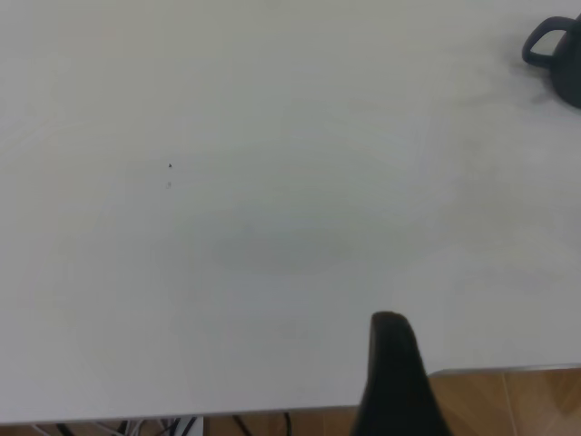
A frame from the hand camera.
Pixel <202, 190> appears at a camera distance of 537 millimeters.
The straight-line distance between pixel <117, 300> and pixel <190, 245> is 79 millimeters.
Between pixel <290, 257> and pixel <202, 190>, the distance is 110 millimeters.
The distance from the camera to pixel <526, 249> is 511 millimeters.
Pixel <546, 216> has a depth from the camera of 525 millimeters.
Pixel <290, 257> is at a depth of 508 millimeters.
